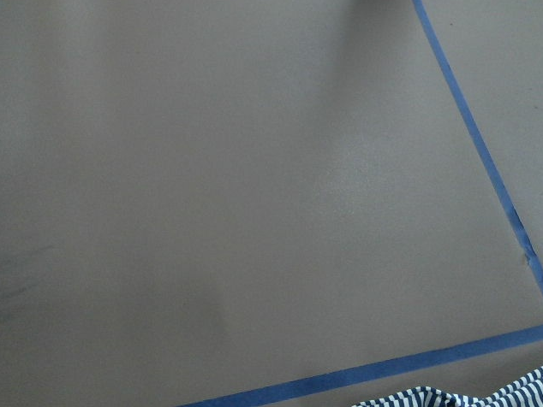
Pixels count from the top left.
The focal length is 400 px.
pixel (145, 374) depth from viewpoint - 25 cm
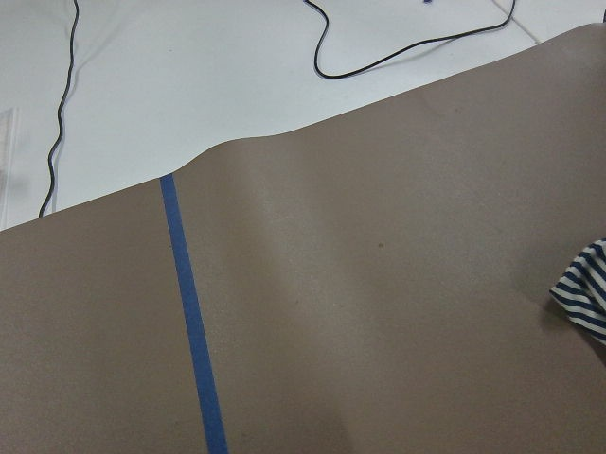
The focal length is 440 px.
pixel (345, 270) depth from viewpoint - 27 cm
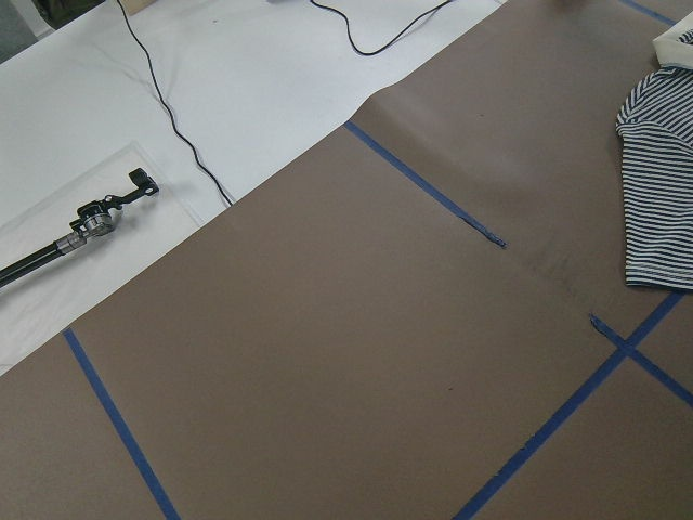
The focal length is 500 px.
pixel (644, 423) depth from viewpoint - 43 cm
